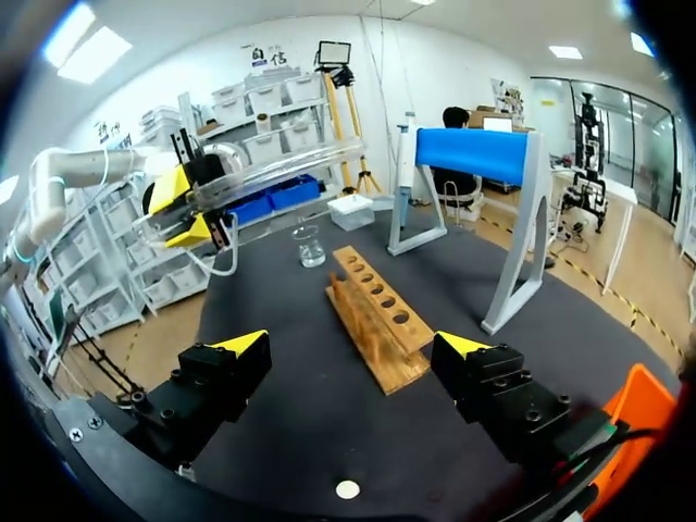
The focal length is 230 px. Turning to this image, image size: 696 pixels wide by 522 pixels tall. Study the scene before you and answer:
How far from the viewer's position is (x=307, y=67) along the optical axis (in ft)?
5.907

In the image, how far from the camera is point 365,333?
0.923 ft

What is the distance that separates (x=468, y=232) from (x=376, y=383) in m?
0.444

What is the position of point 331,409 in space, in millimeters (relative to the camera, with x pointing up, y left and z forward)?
(-196, 27, 240)

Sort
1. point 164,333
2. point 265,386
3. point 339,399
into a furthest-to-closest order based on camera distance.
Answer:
point 164,333, point 265,386, point 339,399

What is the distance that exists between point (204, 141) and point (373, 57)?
209.4cm

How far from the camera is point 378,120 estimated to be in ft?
7.670

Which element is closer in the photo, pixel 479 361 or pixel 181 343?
pixel 479 361

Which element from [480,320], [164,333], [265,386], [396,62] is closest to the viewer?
[265,386]

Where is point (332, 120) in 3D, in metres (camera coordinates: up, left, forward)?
(1.075, 0.163, 1.619)

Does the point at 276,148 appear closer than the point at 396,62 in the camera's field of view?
Yes

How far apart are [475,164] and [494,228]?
210.1cm

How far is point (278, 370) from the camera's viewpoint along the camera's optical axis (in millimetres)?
305

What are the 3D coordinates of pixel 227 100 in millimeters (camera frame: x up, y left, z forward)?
(1253, 1019, 1358)

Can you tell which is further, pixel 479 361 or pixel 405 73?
pixel 405 73

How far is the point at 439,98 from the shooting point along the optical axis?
2480mm

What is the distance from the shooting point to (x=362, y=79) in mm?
2064

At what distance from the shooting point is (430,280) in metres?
0.421

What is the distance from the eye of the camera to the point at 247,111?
1.538m

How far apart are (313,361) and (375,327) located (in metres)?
0.107

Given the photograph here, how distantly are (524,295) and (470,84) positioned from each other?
12.737 feet

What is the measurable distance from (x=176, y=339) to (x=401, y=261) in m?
1.915

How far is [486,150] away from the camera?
250mm
